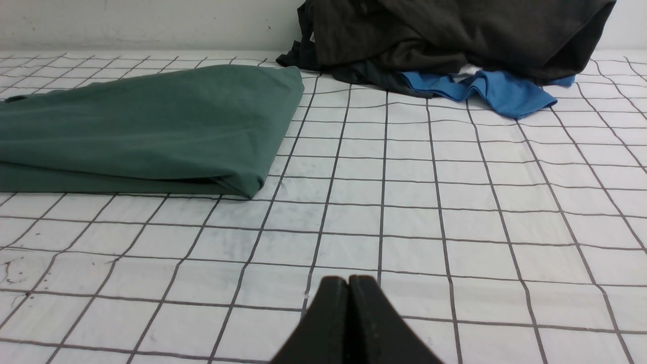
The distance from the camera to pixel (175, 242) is 35.0 cm.
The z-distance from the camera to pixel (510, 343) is 26.8 cm.
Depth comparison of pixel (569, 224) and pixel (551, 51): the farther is pixel (551, 51).
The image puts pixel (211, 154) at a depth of 40.2 cm.
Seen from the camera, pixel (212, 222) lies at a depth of 37.1 cm.
